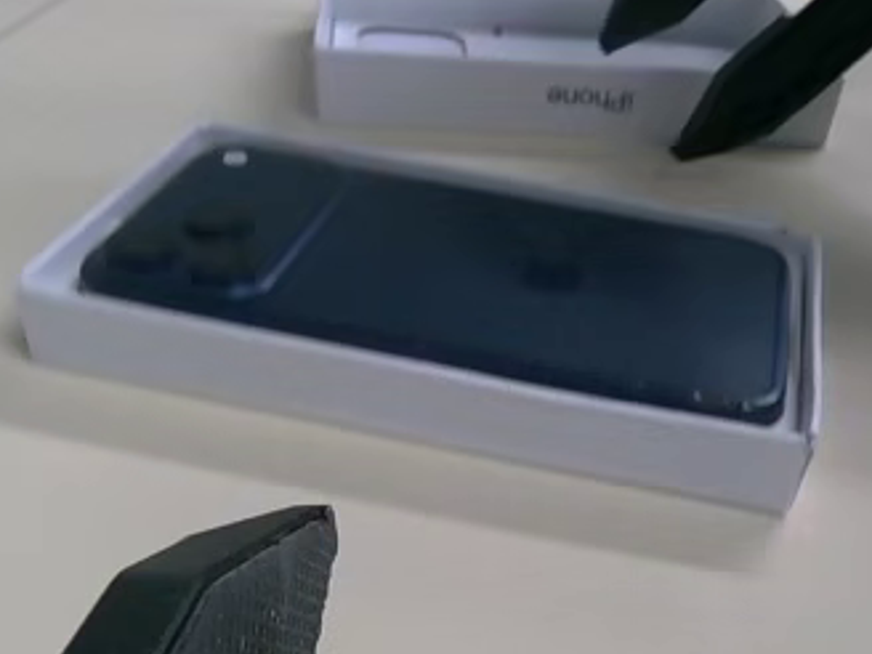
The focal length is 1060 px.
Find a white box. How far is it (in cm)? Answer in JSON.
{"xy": [413, 376], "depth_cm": 21.3}
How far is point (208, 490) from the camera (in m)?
0.213
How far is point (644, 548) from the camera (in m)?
0.217
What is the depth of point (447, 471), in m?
0.226
